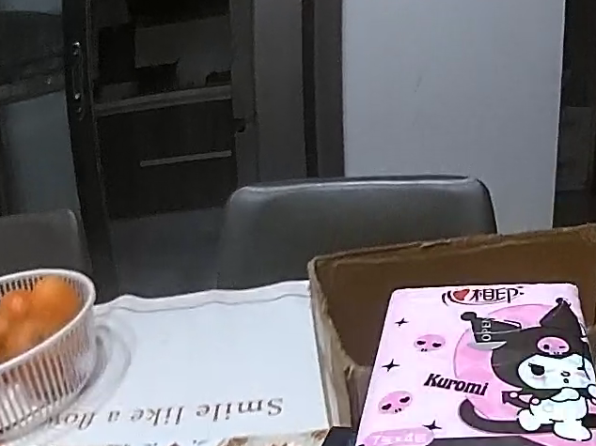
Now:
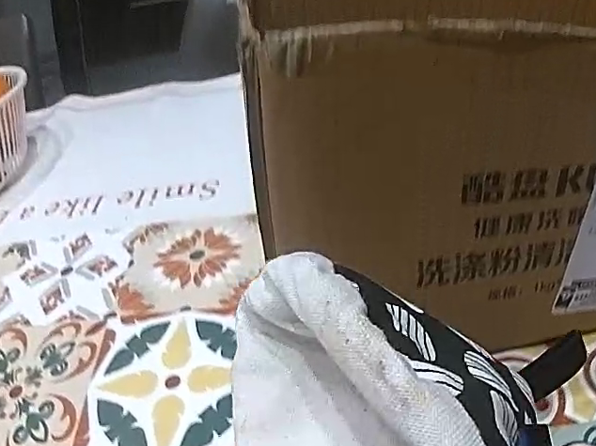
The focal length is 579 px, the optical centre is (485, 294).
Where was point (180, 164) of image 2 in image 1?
[244, 380]
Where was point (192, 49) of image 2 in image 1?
[230, 256]
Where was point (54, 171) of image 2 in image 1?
[128, 375]
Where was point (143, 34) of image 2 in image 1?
[154, 192]
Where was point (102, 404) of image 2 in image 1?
out of view
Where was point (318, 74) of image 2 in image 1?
hidden
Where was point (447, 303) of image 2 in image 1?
out of view
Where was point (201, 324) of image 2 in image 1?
out of view
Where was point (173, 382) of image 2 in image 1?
out of view
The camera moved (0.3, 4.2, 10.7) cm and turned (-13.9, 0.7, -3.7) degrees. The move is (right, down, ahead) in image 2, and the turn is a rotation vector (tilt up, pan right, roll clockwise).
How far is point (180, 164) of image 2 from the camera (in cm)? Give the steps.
In image 1: (244, 380)
Lens distortion: too large to triangulate
Depth by eye ~ 38.9 cm
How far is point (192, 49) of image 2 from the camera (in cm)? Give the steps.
In image 1: (230, 256)
Lens distortion: too large to triangulate
Depth by eye ~ 55.1 cm
